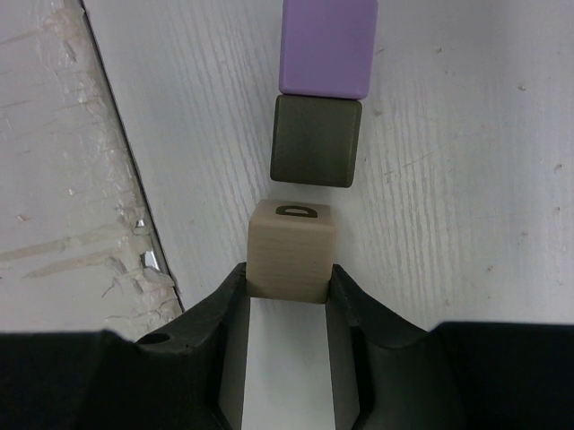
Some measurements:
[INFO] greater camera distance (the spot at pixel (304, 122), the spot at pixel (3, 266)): the spot at pixel (3, 266)
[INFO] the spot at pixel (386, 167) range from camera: 15 cm
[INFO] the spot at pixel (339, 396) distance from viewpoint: 11 cm
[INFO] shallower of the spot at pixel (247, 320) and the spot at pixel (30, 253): the spot at pixel (247, 320)
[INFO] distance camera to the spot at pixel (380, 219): 15 cm
